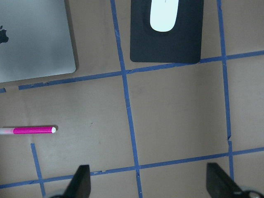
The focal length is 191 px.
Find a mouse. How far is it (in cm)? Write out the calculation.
Location: (164, 16)
Edges: (150, 14), (176, 16)
Size in pixels = √((176 − 150)² + (16 − 14)²) = 26 px
True size ≈ 5.8 cm
Depth = focal length × true size / size in pixels = 191 × 5.8 / 26 = 42.6 cm
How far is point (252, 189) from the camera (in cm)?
50.0
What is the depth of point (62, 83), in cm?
45.0
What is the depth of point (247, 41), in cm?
44.6
